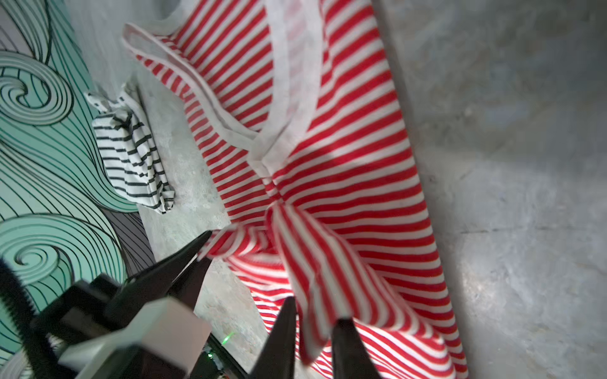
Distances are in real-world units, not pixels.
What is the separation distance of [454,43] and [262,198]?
0.16 metres

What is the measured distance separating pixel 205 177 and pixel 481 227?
0.26m

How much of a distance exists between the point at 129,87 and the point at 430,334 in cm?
40.0

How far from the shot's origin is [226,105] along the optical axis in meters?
0.17

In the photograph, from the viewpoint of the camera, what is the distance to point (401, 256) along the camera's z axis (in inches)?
4.69

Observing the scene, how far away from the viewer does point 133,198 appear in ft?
1.22

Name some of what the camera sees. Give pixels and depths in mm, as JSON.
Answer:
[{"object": "cream-trimmed straps", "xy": [288, 82], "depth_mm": 128}]

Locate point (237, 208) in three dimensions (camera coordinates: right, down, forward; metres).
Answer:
(-0.072, 0.020, 0.222)

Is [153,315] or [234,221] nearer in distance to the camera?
[153,315]

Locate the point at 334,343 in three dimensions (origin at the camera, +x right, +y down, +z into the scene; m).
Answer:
(0.009, 0.047, 0.070)

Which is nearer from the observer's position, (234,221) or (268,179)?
(268,179)

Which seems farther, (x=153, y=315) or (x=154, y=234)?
(x=154, y=234)

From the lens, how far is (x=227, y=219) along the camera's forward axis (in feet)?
0.85

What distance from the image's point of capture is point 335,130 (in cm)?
11.7

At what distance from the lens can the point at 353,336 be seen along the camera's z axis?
7.0 centimetres

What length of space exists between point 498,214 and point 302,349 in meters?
0.10

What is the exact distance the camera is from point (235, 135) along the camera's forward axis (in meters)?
0.18

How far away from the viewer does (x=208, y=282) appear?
0.37m
